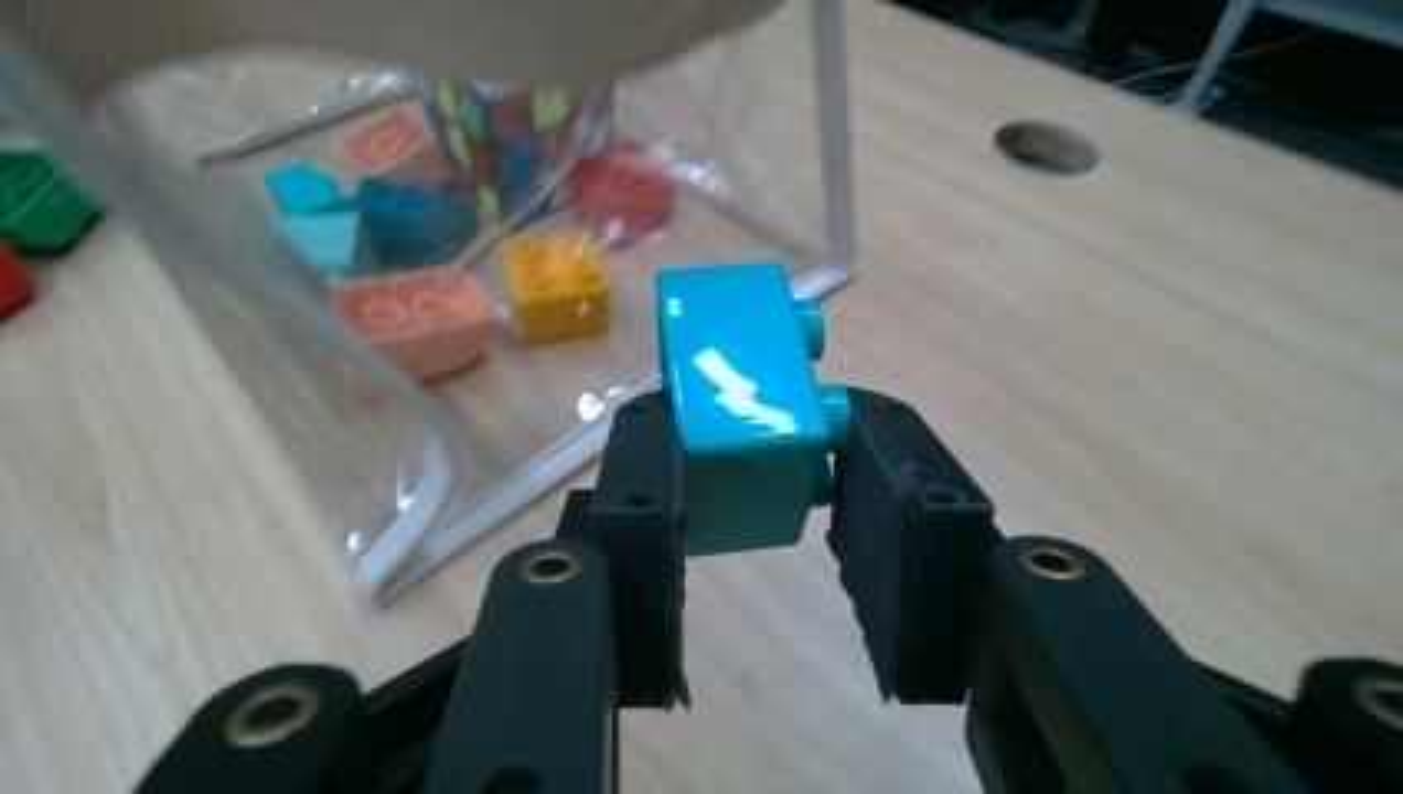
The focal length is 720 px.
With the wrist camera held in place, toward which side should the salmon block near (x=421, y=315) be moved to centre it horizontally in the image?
Right
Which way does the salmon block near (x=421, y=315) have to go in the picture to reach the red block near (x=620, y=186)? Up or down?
Up
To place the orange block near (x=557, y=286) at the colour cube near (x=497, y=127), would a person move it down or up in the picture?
Up
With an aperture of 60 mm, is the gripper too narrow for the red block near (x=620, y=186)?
Nope
